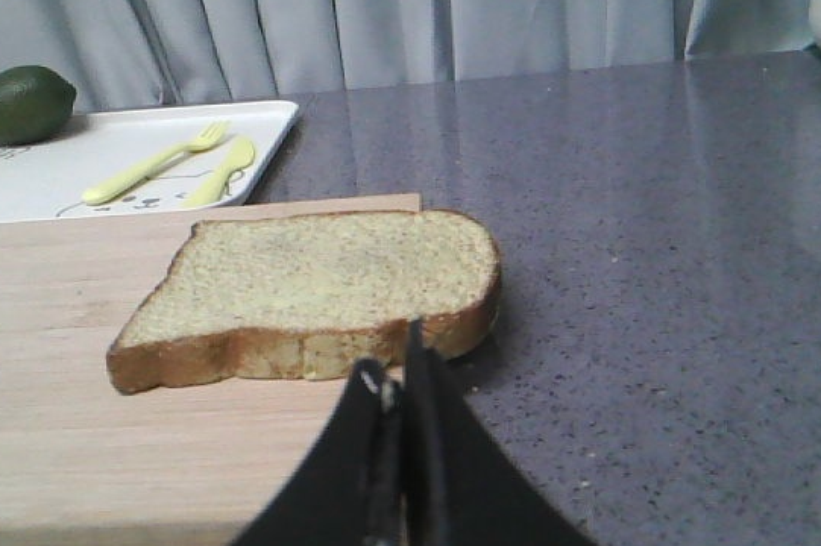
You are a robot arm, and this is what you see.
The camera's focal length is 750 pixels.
How far do I need to slide sideways to line up with the bread?
(A) right 3.3cm
(B) left 3.3cm
B
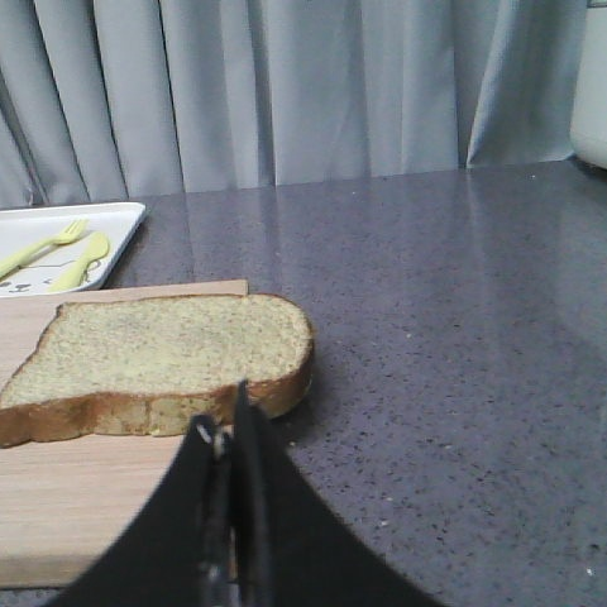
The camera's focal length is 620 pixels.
How far do I need to slide sideways to line up with the bread?
(A) right 2.9cm
(B) left 2.9cm
B
